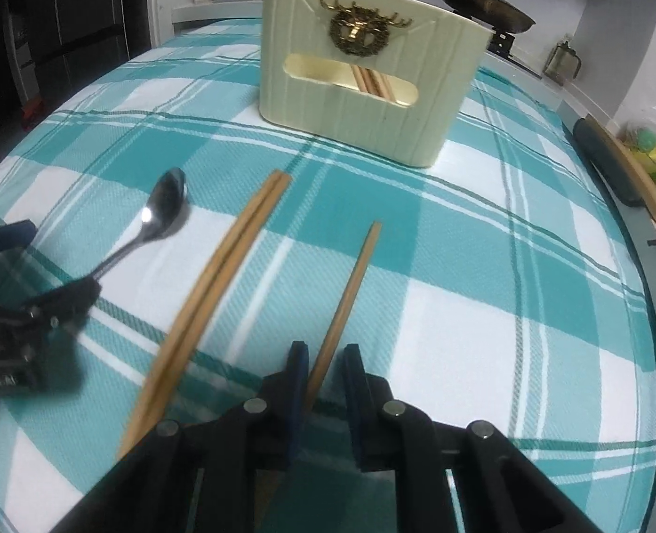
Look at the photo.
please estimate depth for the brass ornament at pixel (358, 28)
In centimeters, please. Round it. Maybe 13cm.
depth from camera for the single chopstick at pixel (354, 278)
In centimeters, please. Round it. Somewhere near 15cm.
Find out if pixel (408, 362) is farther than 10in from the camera Nope.
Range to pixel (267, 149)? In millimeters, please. Roughly 196mm from the viewpoint.
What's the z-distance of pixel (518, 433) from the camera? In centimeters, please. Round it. It's 11cm away.
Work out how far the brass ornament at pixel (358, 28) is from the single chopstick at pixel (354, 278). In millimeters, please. It comes to 151mm.
